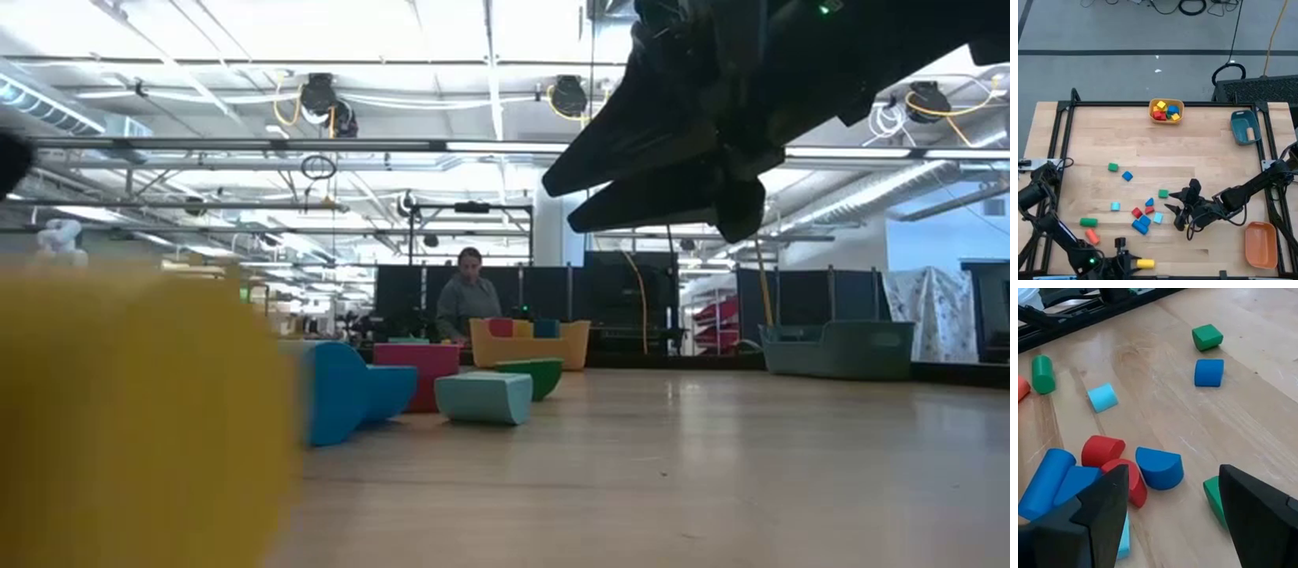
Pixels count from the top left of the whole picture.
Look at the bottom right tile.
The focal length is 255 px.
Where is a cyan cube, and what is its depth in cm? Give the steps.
Pixel: (1102, 397)
Edges: (1091, 402), (1115, 392)
Size in the image = sqrt((1115 - 1091)**2 + (402 - 392)**2) = 26 px
Physical size ~ 3.2 cm
Distance = focal length * physical size / size in the image = 255 * 3.2 / 26 = 31.4 cm
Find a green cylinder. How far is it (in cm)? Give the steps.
Pixel: (1042, 374)
Edges: (1031, 374), (1054, 374)
Size in the image = 1054 - 1031 = 23 px
Physical size ~ 3.0 cm
Distance = focal length * physical size / size in the image = 255 * 3.0 / 23 = 33.3 cm
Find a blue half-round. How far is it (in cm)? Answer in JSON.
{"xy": [1160, 467], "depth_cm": 20.0}
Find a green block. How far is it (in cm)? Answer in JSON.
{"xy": [1213, 498], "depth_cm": 18.5}
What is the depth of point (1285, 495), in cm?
7.6
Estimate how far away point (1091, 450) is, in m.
0.243
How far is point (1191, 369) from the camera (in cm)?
32.7
